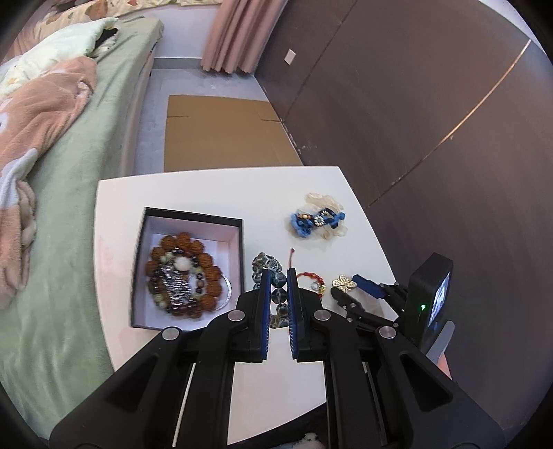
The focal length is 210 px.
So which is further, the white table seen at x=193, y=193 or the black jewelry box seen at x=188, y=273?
the white table

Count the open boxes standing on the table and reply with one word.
One

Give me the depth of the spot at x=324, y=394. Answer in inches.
8.0 inches

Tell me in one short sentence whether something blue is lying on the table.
Yes, a blue beaded piece is lying on the table.

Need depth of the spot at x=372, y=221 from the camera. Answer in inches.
30.3 inches

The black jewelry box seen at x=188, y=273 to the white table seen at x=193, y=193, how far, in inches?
4.6 inches

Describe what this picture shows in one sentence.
A black gripper hangs over a white table holding an open box of brown beaded jewelry and several loose beaded pieces, with a bed to the left and a dark panelled surface to the right.

